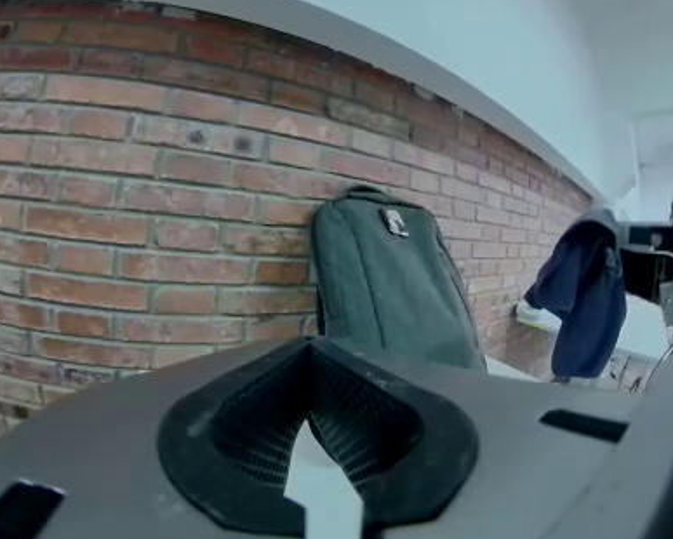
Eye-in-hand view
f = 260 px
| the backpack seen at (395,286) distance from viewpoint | 38.0 cm |
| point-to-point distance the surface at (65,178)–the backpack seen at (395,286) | 55.8 cm |
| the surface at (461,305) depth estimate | 41.6 cm |
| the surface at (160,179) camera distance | 35.7 cm |
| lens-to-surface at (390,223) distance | 47.1 cm |
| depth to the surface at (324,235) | 40.6 cm |
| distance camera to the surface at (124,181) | 32.8 cm |
